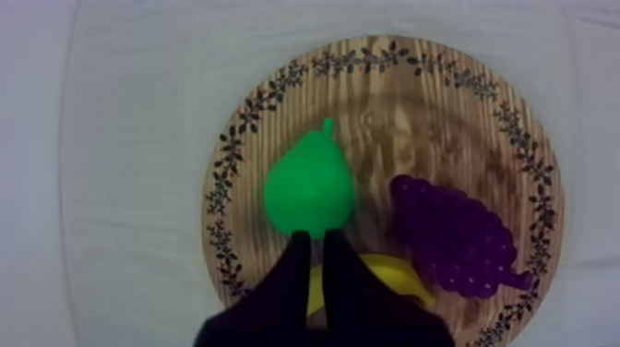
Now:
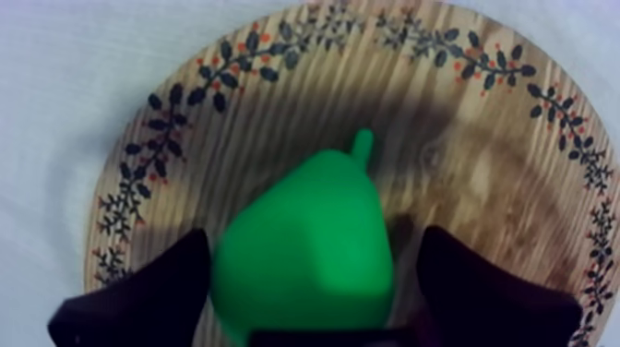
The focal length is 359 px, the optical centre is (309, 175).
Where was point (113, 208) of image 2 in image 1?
[214, 198]
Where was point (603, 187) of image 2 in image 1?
[495, 95]
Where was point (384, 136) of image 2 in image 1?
[336, 117]
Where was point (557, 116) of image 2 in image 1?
[435, 68]
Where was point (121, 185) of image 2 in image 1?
[215, 184]
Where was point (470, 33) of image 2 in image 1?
[362, 48]
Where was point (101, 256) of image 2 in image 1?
[212, 228]
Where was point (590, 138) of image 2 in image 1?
[466, 70]
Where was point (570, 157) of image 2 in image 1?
[456, 86]
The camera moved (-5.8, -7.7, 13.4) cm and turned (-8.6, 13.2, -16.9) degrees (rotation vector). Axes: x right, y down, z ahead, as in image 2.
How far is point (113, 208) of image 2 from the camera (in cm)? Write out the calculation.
In image 1: (214, 198)
Lens distortion: too large to triangulate
Depth by eye ~ 15.2 cm
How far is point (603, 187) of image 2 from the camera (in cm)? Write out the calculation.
In image 1: (495, 95)
Lens distortion: too large to triangulate
Depth by eye ~ 15.4 cm
